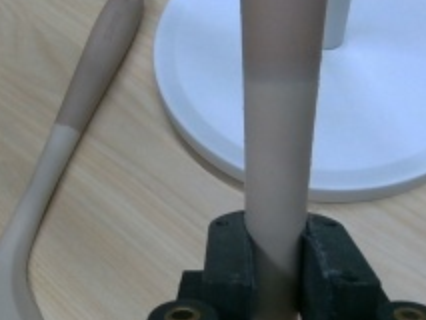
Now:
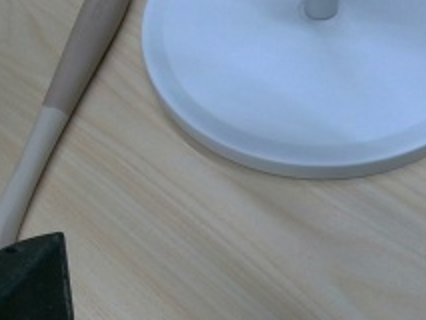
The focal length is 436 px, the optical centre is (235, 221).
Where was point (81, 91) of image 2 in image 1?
[92, 109]
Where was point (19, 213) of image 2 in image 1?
[31, 230]
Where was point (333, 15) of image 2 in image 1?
[338, 44]
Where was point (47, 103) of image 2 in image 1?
[59, 121]
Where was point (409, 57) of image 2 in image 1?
[410, 88]
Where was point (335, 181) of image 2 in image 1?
[342, 204]
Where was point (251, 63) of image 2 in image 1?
hidden
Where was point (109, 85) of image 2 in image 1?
[119, 104]
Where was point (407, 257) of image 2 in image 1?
[411, 278]
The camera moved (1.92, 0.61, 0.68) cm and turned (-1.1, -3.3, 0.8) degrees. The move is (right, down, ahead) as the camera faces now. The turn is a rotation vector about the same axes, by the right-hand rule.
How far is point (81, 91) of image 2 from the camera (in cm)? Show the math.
In image 1: (92, 109)
Lens distortion: small
Corrected for the turn = (92, 109) rotated by (1.1, 3.3, -0.8) degrees = (117, 104)
Disparity in x = 117 - 81 = 36 px
Pixels from centre = 117 - 235 = -118 px
Depth = (focal length * move right - pixels from centre * move ahead) / disparity = (436 * 1.92 - (-118) * 0.68) / 36 = (837.12 - (-80.24)) / 36 = 917.36 / 36 = 25.5 cm
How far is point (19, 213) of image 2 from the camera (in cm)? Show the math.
In image 1: (31, 230)
Lens distortion: small
Corrected for the turn = (31, 230) rotated by (1.1, 3.3, -0.8) degrees = (61, 224)
Disparity in x = 61 - 19 = 42 px
Pixels from centre = 61 - 235 = -174 px
Depth = (focal length * move right - pixels from centre * move ahead) / disparity = (436 * 1.92 - (-174) * 0.68) / 42 = (837.12 - (-118.32)) / 42 = 955.44 / 42 = 22.7 cm
